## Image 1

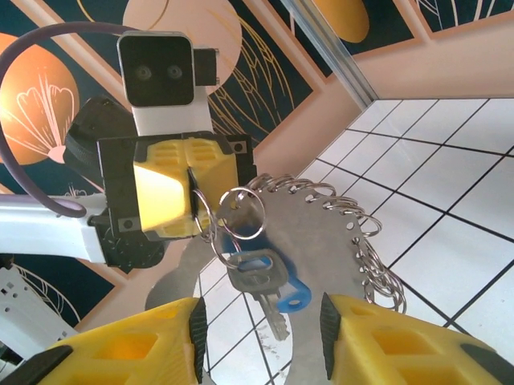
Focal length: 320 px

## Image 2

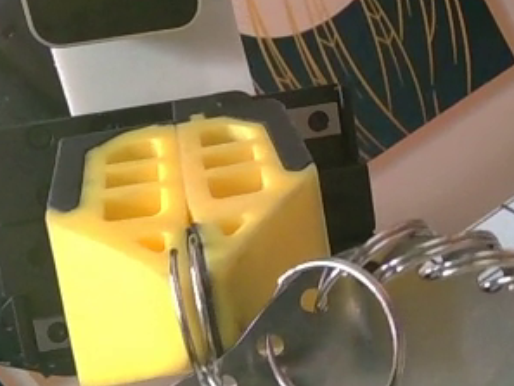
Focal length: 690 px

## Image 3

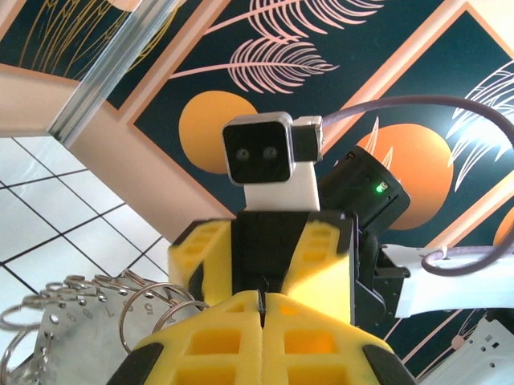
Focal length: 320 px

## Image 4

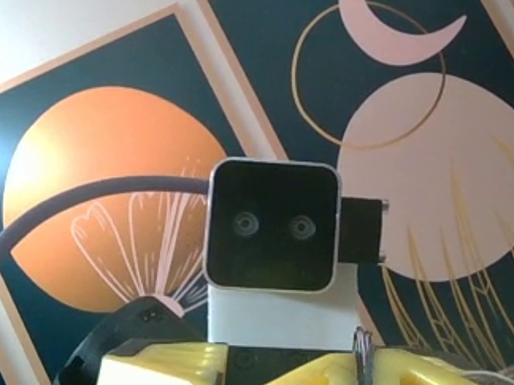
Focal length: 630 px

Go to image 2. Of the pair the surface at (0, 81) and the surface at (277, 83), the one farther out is the surface at (277, 83).
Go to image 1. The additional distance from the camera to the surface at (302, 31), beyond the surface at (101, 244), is 17 inches.
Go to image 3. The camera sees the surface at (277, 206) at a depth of 8 inches.
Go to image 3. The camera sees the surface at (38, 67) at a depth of 20 inches.
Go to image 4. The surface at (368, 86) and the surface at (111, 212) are 13 inches apart.
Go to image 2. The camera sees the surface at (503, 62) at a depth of 31 inches.
